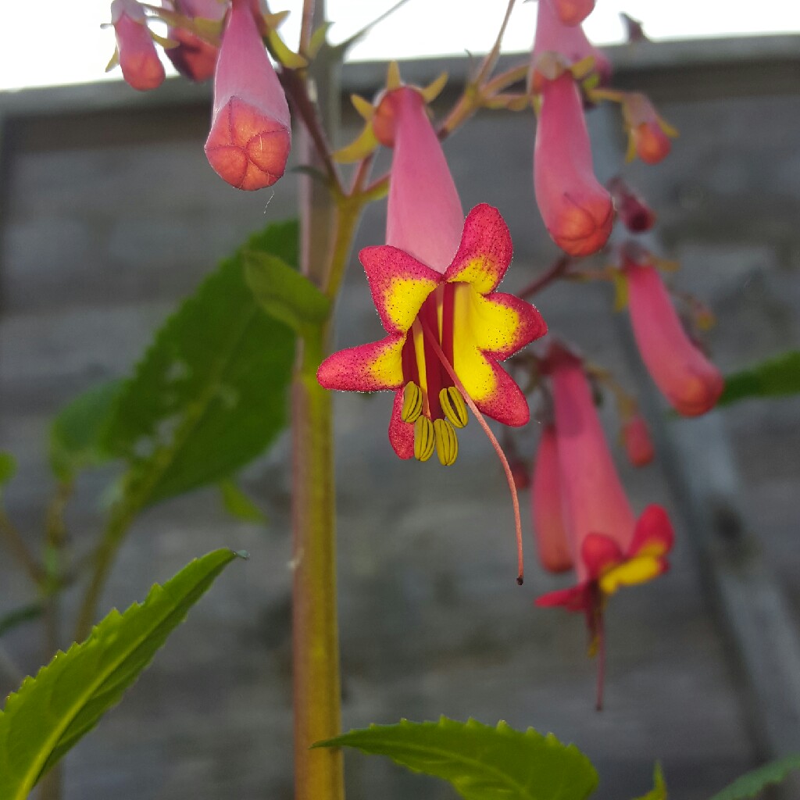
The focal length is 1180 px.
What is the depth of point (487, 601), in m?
0.240
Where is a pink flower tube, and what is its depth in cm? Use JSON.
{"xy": [597, 501], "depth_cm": 17.5}
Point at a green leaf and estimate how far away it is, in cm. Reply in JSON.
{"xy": [205, 386], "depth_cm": 21.8}
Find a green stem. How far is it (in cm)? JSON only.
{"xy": [104, 566], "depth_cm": 21.7}
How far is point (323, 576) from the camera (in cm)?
14.6
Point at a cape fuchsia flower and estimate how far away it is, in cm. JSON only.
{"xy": [437, 306], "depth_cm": 13.6}
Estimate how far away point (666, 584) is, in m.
0.240
